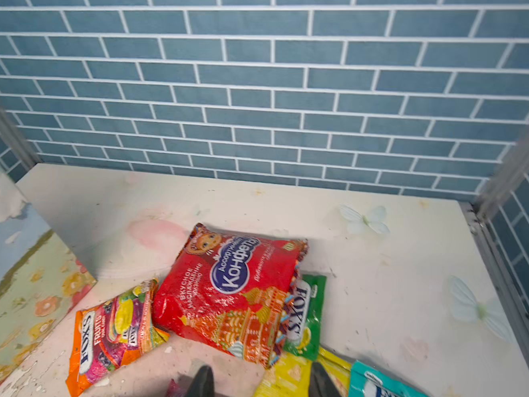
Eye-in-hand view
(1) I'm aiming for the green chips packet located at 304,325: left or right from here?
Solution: right
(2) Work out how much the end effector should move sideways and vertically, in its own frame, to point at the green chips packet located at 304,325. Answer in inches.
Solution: 3.0 in to the right; 9.2 in down
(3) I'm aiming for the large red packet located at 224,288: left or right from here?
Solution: left
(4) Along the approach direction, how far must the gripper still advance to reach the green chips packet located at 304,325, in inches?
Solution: 9.6 in
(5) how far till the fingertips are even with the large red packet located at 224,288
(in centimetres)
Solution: 26.4 cm
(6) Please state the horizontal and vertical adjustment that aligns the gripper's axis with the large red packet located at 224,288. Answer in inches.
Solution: 1.9 in to the left; 7.3 in down
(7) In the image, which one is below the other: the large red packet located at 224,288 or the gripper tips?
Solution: the gripper tips
